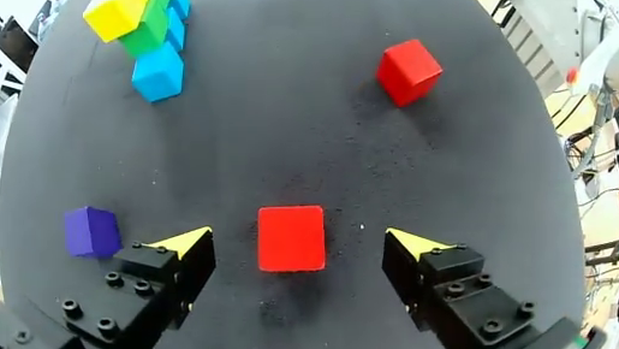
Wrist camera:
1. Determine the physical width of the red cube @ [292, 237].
Around 3.0 cm
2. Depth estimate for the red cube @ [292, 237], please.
Around 10.8 cm
